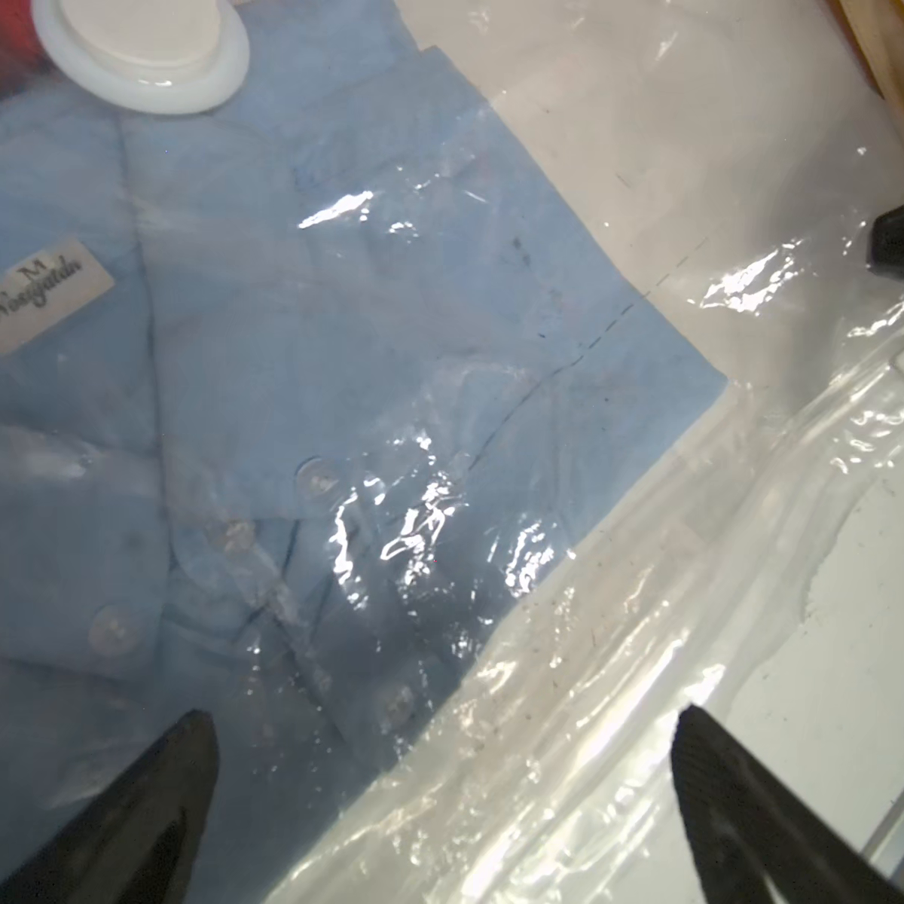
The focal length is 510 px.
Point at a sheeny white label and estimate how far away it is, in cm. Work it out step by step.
Location: (59, 280)
Edges: (16, 264), (54, 324)
Apparent size = sqrt((54 - 16)^2 + (324 - 264)^2) = 71 px
True size: about 1.7 cm
Depth = focal length * true size / apparent size = 510 * 1.7 / 71 = 12.2 cm
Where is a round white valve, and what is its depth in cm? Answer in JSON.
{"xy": [154, 54], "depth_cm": 12.8}
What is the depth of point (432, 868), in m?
0.144
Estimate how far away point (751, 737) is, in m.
0.172
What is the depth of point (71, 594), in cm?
11.8
